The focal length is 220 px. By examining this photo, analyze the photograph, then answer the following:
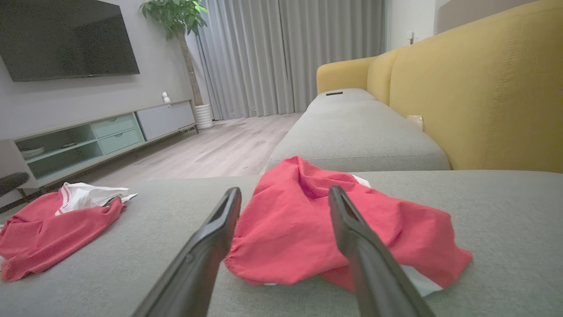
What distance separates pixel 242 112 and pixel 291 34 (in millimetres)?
1562

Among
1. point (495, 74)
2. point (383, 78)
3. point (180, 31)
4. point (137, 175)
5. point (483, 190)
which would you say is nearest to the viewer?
point (483, 190)

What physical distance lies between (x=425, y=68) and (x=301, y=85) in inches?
121.37

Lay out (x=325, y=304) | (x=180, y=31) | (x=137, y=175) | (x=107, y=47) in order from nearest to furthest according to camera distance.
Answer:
(x=325, y=304)
(x=137, y=175)
(x=107, y=47)
(x=180, y=31)

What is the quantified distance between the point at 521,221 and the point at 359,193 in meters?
0.212

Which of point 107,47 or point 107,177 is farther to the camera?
point 107,47

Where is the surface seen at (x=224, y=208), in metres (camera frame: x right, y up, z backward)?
(-0.026, -0.014, -0.096)

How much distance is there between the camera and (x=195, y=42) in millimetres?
3708

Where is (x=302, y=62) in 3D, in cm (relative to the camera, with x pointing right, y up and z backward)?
(34.7, 187.4, -355.9)

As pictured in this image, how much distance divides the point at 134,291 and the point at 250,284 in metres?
0.140

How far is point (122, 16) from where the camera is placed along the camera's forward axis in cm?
244.6

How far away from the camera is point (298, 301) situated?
207 mm

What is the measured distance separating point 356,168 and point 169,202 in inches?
19.69

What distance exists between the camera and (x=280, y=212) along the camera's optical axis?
214 mm

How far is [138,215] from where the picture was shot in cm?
40.4

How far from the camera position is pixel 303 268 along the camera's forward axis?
18.3cm

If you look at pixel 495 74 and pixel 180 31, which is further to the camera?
pixel 180 31

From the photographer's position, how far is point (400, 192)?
35.0cm

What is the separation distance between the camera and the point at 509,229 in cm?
24.8

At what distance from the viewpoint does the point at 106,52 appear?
7.144ft

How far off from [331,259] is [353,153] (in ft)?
1.745

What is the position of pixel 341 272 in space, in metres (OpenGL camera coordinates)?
(0.057, -0.092, -0.206)
